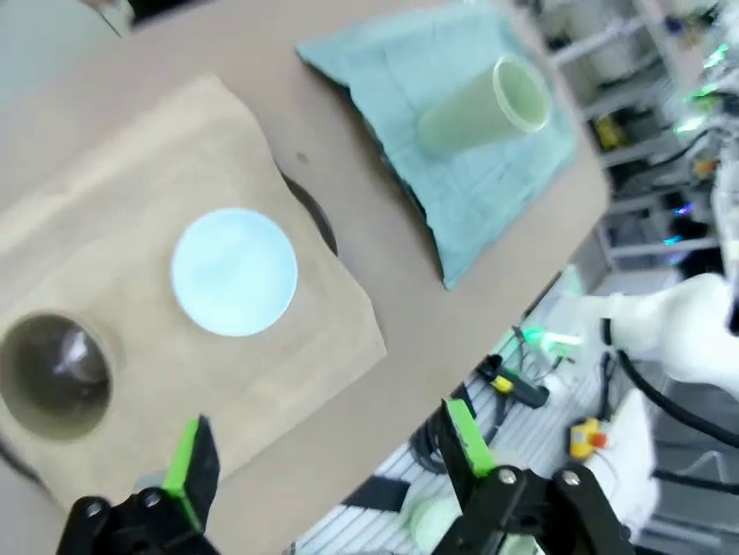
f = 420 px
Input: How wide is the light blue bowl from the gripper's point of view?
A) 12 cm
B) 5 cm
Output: A
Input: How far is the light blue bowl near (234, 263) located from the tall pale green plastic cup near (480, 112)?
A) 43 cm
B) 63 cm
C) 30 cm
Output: C
